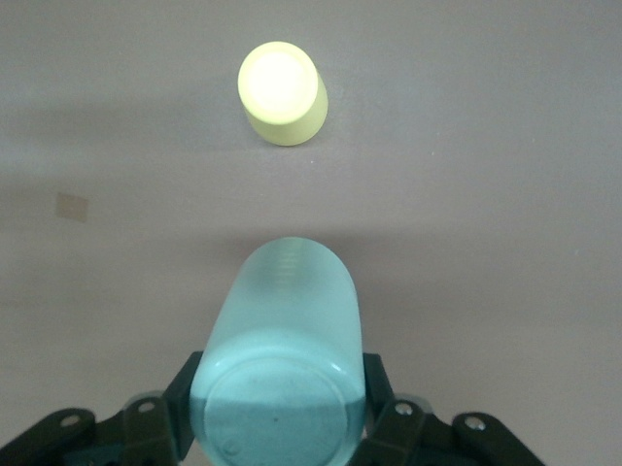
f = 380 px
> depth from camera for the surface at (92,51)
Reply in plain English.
The image puts the surface at (92,51) at a depth of 13.3 inches.
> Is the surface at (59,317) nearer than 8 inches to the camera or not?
nope
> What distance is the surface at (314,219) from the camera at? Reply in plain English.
Relative to the camera, the surface at (314,219) sits at a depth of 14.2 inches.
